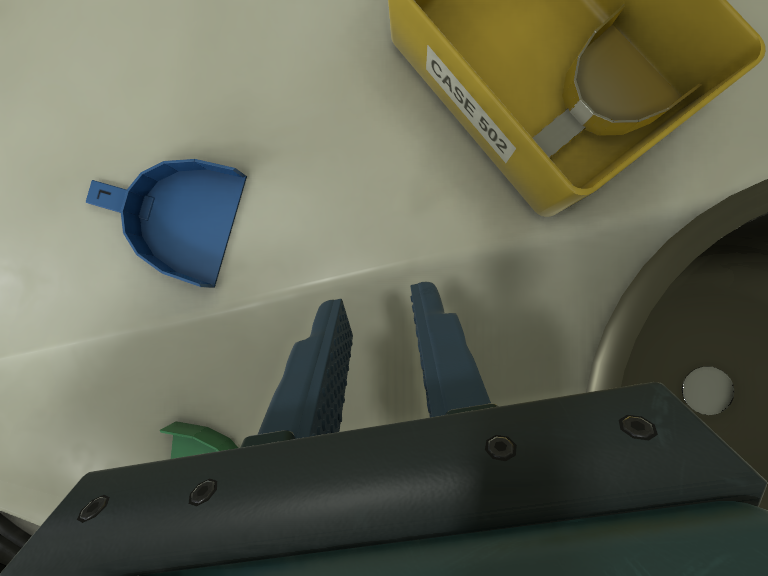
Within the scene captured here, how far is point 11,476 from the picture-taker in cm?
26.2

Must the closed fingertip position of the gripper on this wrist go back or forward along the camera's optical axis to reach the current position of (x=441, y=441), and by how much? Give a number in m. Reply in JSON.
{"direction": "back", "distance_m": 0.094}

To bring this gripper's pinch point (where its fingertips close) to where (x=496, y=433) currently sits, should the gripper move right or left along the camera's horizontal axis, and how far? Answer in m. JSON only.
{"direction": "right", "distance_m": 0.020}

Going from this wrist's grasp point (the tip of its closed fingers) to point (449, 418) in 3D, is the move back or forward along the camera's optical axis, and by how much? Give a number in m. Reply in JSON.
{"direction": "back", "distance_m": 0.090}

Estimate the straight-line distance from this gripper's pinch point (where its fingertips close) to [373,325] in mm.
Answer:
91

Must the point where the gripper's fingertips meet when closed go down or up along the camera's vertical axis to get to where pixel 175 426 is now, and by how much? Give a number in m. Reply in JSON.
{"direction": "down", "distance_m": 0.087}

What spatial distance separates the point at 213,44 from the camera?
10.12 inches

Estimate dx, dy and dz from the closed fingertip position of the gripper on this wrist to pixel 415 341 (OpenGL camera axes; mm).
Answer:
(23, -27, -87)

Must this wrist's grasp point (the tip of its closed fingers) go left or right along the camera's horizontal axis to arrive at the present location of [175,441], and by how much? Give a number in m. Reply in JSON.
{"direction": "left", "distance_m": 0.148}

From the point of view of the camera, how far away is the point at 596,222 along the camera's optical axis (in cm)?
23.1

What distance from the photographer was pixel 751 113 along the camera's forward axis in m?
0.225

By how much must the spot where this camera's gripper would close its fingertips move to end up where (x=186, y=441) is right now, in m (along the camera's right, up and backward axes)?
(-0.140, -0.100, -0.097)

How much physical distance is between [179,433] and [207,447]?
0.024m

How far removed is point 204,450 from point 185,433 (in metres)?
0.022

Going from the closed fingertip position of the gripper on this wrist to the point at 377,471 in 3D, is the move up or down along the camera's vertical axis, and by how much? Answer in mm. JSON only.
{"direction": "down", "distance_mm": 19}

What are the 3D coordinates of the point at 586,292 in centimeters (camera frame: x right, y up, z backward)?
(13.4, -0.3, -23.1)

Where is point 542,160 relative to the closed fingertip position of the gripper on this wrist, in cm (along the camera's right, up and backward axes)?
(8.5, 7.7, -3.1)

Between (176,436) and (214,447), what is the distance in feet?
0.132

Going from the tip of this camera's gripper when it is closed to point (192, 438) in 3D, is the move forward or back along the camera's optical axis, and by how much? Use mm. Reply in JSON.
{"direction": "forward", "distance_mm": 96}

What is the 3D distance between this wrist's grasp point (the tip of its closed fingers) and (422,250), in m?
0.099
